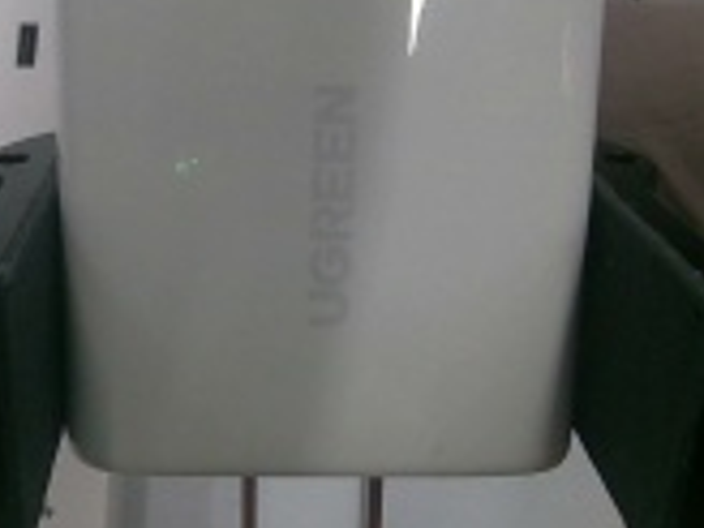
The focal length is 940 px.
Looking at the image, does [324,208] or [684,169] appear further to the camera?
[684,169]

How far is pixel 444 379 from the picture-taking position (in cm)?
9.5

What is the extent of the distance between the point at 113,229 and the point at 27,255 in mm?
10

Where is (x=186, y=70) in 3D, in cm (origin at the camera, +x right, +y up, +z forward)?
(-1.5, 1.8, 8.4)

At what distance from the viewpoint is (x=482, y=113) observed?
0.09 m

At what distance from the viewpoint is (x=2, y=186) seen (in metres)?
0.09

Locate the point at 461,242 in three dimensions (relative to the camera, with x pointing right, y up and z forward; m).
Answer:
(0.010, 0.002, 0.092)

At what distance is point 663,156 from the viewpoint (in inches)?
16.61

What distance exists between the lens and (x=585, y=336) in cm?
9.7

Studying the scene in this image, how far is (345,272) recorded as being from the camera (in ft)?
0.30

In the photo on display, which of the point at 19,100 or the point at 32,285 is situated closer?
the point at 32,285

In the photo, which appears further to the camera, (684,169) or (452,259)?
(684,169)

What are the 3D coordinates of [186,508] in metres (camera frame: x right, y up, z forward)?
(-0.044, -0.064, 0.247)

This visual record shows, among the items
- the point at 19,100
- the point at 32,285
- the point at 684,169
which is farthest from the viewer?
the point at 684,169

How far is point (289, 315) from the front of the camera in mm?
91

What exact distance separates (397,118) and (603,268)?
0.03 m

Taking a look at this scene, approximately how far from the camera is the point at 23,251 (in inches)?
3.07

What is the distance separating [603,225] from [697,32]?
384mm

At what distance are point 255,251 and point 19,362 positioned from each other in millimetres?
25

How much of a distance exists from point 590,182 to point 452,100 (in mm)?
17

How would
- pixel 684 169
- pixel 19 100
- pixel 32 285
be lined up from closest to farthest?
pixel 32 285, pixel 19 100, pixel 684 169

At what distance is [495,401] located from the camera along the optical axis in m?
0.10
